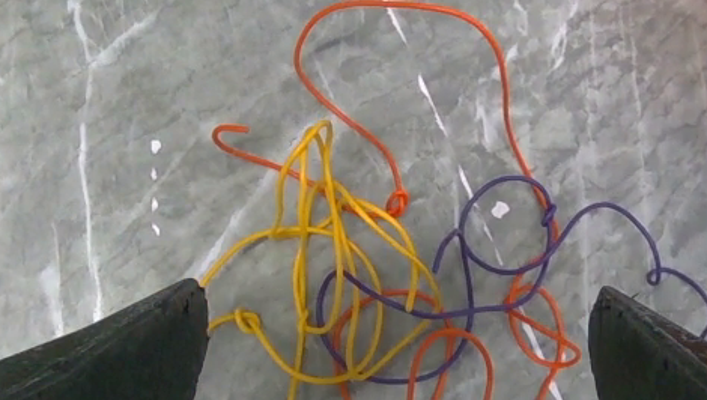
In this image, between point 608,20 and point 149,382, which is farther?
point 608,20

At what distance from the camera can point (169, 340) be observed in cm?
13.1

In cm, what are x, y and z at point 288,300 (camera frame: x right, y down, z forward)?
(-2.2, 3.5, 23.1)

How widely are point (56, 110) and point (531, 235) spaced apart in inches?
6.95

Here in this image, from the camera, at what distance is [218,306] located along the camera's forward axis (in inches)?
8.95

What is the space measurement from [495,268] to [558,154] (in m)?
0.055

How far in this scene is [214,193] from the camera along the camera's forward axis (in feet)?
0.771

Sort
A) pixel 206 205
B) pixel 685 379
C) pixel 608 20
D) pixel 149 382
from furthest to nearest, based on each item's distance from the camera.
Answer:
pixel 608 20
pixel 206 205
pixel 149 382
pixel 685 379

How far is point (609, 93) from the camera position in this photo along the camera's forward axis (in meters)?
0.266

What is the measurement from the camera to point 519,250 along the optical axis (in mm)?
247

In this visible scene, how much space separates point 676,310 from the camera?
0.251 meters

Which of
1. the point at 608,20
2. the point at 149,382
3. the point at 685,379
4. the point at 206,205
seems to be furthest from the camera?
the point at 608,20

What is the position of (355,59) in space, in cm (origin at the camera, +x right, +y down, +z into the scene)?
(0.1, -5.4, 25.3)

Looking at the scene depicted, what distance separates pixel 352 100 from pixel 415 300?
0.079m

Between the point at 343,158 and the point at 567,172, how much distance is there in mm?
91

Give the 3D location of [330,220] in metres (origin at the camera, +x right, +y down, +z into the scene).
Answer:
(-0.008, 0.007, 0.236)

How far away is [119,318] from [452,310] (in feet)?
0.466

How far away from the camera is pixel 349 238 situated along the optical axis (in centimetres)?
23.8

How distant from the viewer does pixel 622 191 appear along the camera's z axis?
258mm

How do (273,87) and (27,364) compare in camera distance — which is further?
(273,87)

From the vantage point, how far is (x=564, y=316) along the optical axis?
0.799 ft

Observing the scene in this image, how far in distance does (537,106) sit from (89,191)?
170 millimetres

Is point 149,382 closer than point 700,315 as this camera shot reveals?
Yes
